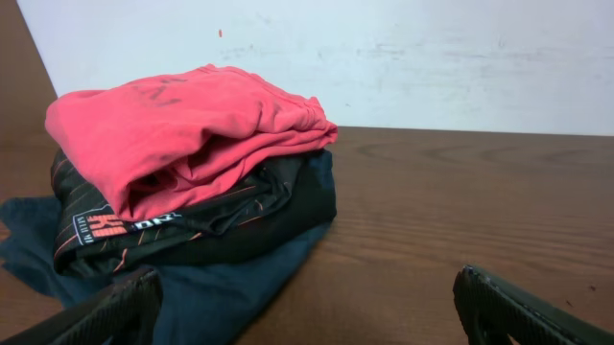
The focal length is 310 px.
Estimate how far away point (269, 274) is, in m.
0.254
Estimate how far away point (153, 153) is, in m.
0.206
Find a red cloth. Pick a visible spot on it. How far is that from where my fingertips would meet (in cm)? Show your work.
Where the fingertips would meet: pixel (305, 283), depth ≈ 9.5 cm
Red cloth: pixel (163, 138), depth ≈ 21.4 cm
Ahead = object depth − fingertip depth = 21.4 − 9.5 = 11.9 cm
Right of the fingertips ≈ -9.9 cm
Down from the fingertips ≈ -5.8 cm
Total distance = √(ahead² + right² + down²) = √(11.9² + (-9.9)² + (-5.8)²) = 16.5 cm
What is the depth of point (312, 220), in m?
0.291
